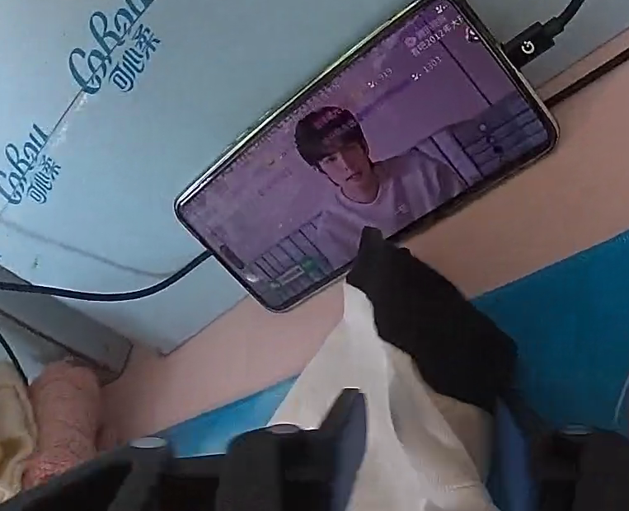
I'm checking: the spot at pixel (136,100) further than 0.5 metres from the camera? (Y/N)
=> N
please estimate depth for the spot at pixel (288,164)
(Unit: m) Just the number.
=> 0.256
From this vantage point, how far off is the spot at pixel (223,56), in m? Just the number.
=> 0.238
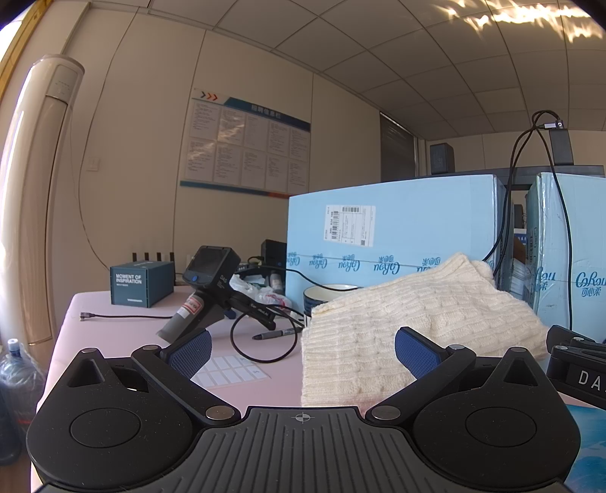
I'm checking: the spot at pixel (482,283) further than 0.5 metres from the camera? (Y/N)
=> N
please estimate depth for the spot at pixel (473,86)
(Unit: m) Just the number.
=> 2.225
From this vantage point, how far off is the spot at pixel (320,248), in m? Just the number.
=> 0.621
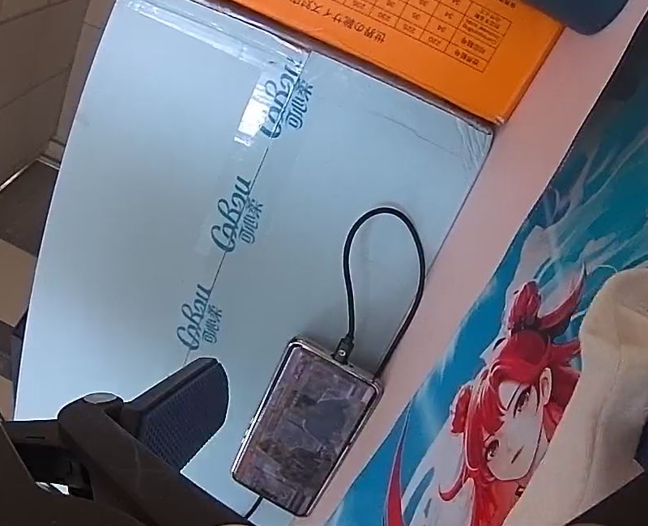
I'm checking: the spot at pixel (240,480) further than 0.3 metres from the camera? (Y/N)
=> Y
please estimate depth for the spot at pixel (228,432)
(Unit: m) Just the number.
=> 0.493
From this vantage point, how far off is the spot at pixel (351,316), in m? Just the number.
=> 0.426
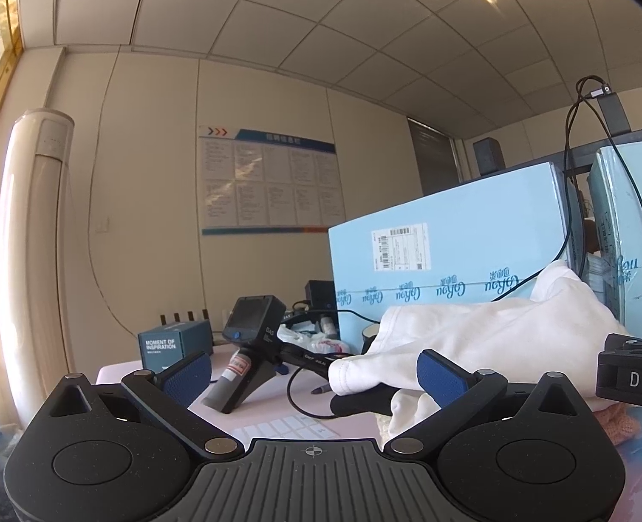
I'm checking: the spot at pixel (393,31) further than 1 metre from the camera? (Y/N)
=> Y
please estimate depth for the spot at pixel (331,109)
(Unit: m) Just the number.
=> 2.671
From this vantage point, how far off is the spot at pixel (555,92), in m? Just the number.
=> 2.507
